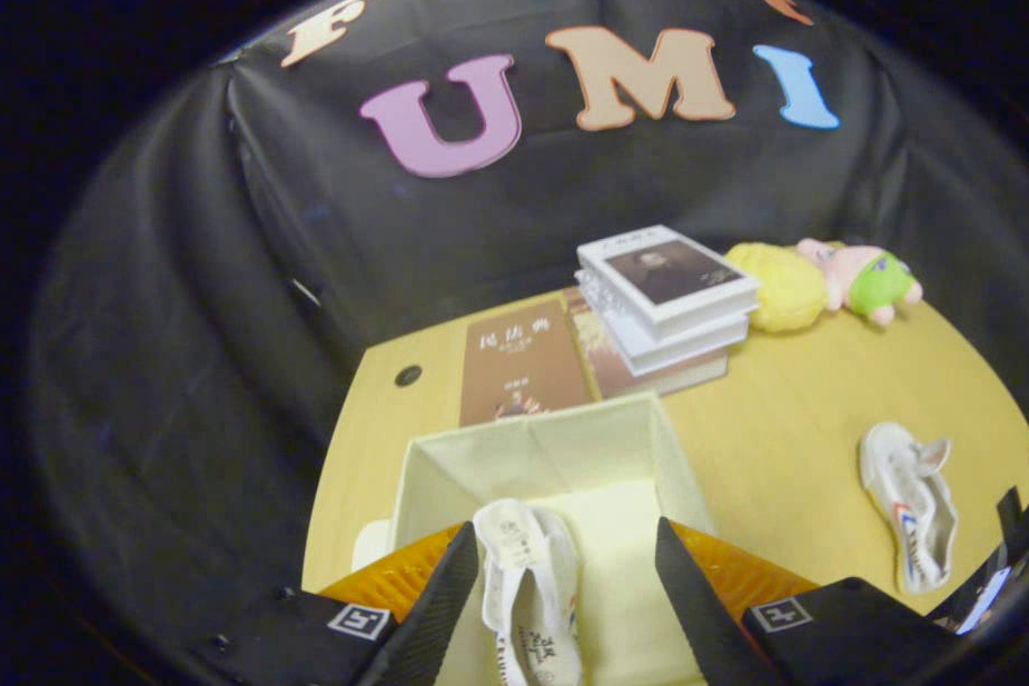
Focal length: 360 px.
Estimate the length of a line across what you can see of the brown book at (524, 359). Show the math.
Physical size ≈ 16.3 cm
Endpoints: (463, 372), (575, 350)
Size in pixels = sqrt((575 - 463)^2 + (372 - 350)^2) = 114 px
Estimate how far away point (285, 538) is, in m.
0.55
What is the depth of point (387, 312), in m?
0.83
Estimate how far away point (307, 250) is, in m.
0.64
